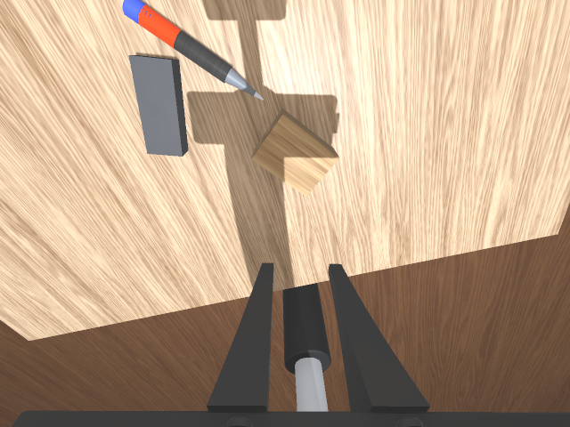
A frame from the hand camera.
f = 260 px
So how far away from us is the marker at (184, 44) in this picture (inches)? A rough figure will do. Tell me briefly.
The estimated depth of the marker at (184, 44) from the camera is 9 inches.

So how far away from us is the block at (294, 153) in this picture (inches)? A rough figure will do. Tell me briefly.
The estimated depth of the block at (294, 153) from the camera is 10 inches.

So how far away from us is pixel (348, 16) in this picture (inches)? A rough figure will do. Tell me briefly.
The estimated depth of pixel (348, 16) from the camera is 9 inches.

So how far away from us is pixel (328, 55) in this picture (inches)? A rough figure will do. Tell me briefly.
The estimated depth of pixel (328, 55) from the camera is 9 inches.

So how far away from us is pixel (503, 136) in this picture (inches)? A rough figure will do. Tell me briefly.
The estimated depth of pixel (503, 136) from the camera is 11 inches.

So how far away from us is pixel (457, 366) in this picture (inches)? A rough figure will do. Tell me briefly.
The estimated depth of pixel (457, 366) from the camera is 68 inches.

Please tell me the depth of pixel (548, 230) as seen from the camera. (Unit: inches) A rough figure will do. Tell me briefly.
In this image, the depth of pixel (548, 230) is roughly 14 inches.

